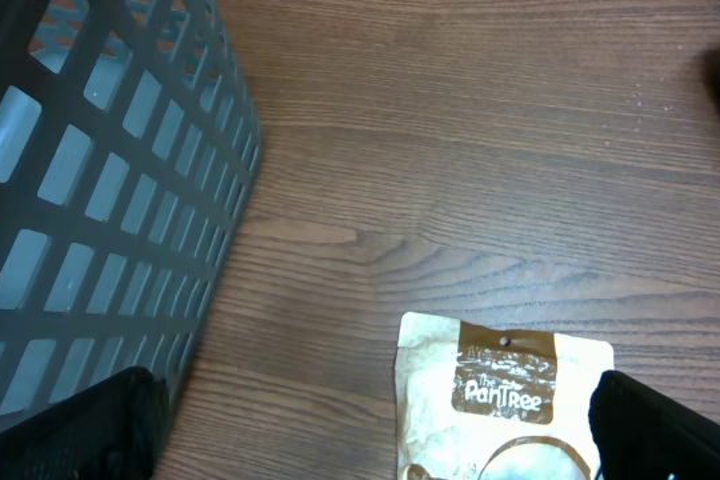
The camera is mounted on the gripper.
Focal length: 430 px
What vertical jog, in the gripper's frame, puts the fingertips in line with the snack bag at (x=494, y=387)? In the gripper's frame, the vertical correction needed to align with the snack bag at (x=494, y=387) is 163 mm down.
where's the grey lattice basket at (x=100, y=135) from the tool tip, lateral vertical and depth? The grey lattice basket is 101 mm to the left, 36 mm up and 94 mm forward.
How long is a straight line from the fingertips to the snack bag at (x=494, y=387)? 251 mm from the fingertips.
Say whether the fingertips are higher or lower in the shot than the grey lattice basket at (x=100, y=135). In the shot, the fingertips appear lower than the grey lattice basket at (x=100, y=135).
